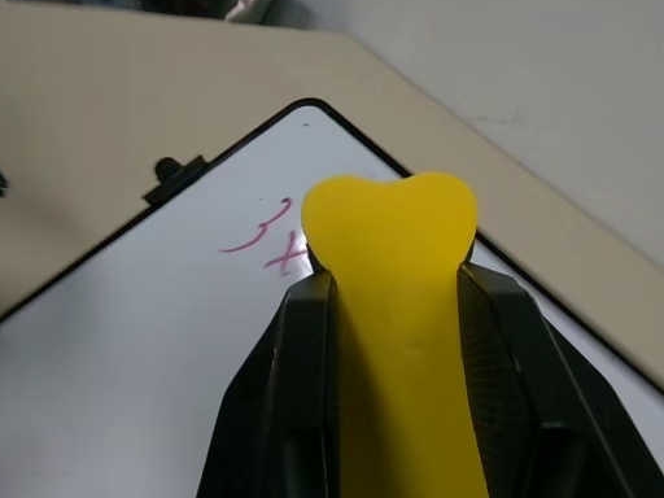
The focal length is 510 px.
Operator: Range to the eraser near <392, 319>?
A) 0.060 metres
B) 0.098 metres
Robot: B
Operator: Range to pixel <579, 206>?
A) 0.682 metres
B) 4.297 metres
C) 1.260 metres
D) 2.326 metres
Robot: A
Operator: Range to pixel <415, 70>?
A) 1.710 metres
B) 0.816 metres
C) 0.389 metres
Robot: B
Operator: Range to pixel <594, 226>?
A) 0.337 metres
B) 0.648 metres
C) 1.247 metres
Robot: B
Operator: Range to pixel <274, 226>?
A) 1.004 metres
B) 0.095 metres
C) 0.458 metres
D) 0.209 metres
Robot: D
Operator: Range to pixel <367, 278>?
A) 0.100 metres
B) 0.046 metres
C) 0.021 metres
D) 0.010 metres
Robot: A
